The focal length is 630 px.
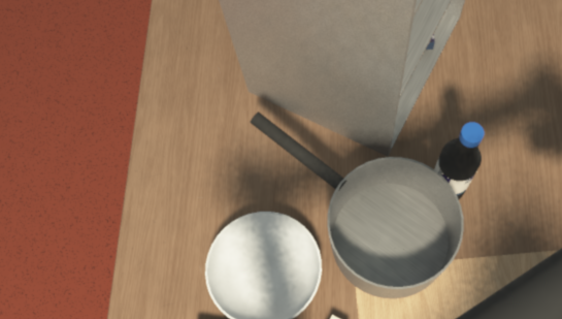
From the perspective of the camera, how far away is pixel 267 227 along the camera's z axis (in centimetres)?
103.1

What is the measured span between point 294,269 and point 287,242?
46 mm

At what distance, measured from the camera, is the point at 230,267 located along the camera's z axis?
1025 millimetres

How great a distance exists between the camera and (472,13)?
3.802 ft

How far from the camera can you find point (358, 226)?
1.034 m

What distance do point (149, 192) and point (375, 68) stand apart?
0.477 metres

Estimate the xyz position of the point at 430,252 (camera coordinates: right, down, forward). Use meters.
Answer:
(0.242, 0.150, 1.007)

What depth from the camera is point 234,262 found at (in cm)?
103.0

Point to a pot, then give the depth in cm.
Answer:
[385, 219], 103.4 cm

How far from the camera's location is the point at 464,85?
111.0cm

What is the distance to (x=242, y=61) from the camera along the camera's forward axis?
1.035 m

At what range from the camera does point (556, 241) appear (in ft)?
3.271

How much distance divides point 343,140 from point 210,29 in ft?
1.105

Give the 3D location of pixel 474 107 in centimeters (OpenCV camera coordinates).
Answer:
(34.1, -9.1, 109.2)

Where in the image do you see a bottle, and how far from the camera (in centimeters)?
(461, 158), 88.1 centimeters

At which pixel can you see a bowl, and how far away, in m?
(263, 269), 1.025 m
